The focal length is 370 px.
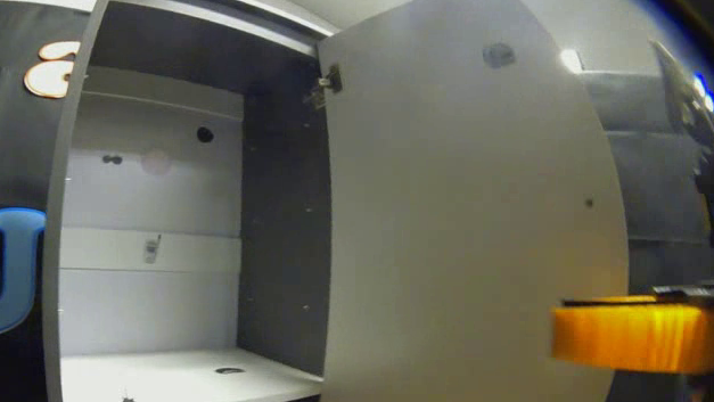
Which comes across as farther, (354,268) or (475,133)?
(354,268)

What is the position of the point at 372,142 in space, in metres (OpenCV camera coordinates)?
(0.025, -0.087, 0.483)

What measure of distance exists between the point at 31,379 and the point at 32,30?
3.252 ft

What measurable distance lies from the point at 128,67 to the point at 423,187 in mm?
592

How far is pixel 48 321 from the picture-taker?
0.195 meters

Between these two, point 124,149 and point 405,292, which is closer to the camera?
point 405,292

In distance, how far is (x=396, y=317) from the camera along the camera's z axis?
40.8 centimetres

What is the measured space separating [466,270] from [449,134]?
0.165 meters

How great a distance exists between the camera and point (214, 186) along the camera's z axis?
0.686 m

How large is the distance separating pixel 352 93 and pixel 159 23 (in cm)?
30.4

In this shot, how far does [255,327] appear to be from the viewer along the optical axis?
609mm

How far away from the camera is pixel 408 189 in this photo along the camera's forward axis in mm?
435

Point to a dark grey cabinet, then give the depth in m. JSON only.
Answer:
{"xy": [289, 241], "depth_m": 0.587}

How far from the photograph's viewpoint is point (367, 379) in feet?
1.338

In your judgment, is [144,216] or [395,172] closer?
[395,172]

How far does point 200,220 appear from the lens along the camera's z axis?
0.644m

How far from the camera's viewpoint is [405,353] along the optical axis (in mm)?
387

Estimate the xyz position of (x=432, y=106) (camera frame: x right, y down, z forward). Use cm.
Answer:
(9.9, -12.9, 42.6)
